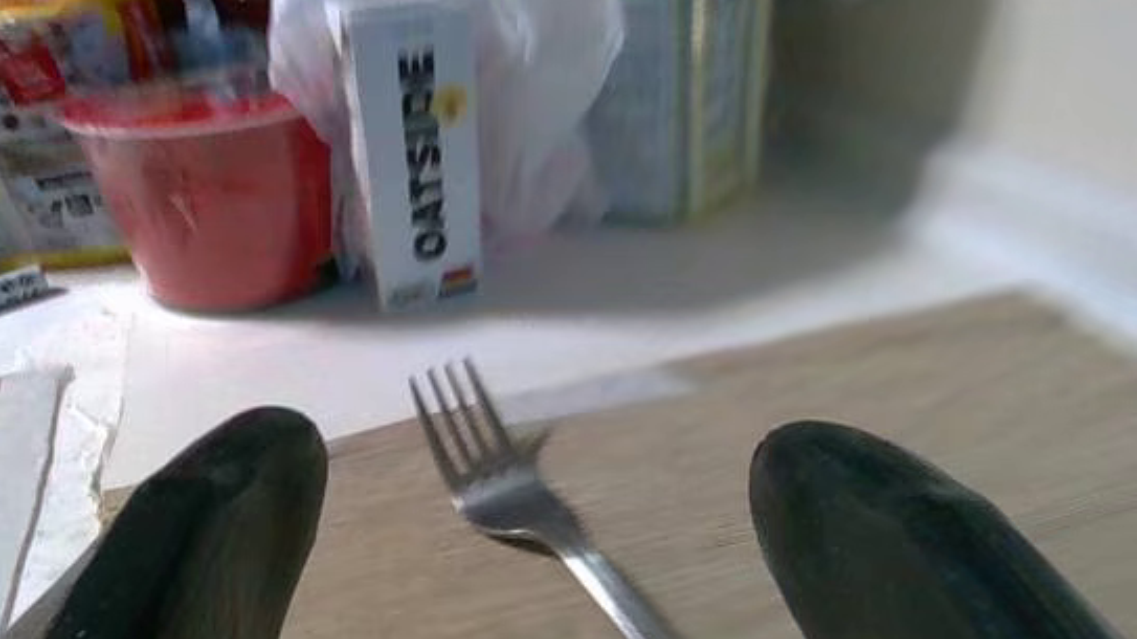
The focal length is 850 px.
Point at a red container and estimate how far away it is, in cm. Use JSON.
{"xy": [212, 174], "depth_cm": 32.5}
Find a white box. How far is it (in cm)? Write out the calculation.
Location: (409, 53)
Endpoints: (405, 4), (423, 303)
Apparent size = sqrt((423 - 405)**2 + (303 - 4)**2) = 300 px
Real size ~ 11.5 cm
Depth = focal length * real size / apparent size = 850 * 11.5 / 300 = 32.6 cm
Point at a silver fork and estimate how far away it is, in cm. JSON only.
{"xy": [501, 495], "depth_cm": 24.0}
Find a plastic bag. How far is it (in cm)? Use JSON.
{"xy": [547, 32], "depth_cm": 31.2}
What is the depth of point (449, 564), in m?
0.219
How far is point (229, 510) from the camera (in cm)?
7.6
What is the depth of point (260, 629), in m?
0.086
